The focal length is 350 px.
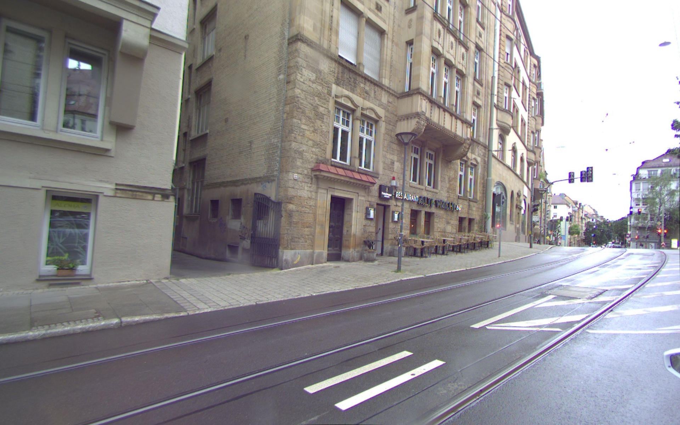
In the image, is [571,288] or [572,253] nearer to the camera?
[571,288]

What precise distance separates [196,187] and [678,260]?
20.8 meters

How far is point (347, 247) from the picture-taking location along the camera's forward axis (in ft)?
42.3

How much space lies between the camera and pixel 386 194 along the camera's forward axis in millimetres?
14404

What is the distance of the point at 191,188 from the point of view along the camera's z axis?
17453 millimetres

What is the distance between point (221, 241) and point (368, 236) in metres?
5.71

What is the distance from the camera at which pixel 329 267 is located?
34.6 feet

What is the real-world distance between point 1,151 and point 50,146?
729mm

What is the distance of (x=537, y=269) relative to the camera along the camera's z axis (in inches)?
452

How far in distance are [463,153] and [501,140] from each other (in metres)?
7.94

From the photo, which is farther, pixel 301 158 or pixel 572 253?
pixel 572 253

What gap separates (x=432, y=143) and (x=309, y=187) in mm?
8801

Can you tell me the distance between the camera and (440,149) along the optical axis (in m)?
18.1

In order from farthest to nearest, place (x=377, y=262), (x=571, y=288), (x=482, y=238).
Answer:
(x=482, y=238)
(x=377, y=262)
(x=571, y=288)

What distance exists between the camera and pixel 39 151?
6.92 metres

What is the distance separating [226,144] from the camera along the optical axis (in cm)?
1406

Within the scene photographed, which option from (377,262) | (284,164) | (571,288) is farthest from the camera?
(377,262)

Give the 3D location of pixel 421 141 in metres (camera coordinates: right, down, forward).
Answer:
(3.83, -3.41, 16.90)

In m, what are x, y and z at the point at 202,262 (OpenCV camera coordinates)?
(-4.96, 1.63, 12.32)

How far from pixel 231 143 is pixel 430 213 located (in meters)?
10.0

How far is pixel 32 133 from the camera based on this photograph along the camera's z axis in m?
6.75

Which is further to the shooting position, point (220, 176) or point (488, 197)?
point (488, 197)

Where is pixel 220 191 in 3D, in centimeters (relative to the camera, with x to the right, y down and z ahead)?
(-488, -90, 1391)
